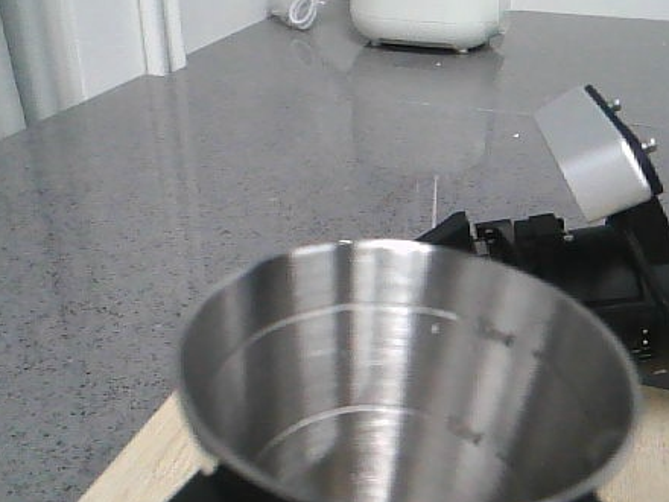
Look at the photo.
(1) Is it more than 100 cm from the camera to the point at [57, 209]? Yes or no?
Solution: No
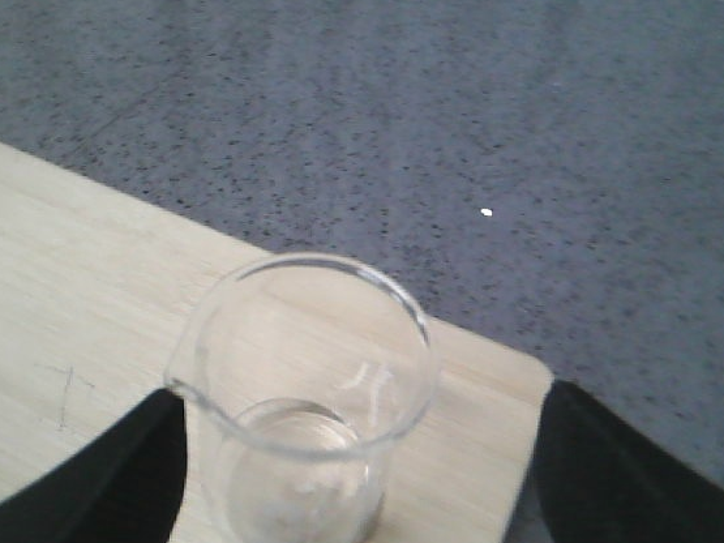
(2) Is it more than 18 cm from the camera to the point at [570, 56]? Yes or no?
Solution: Yes
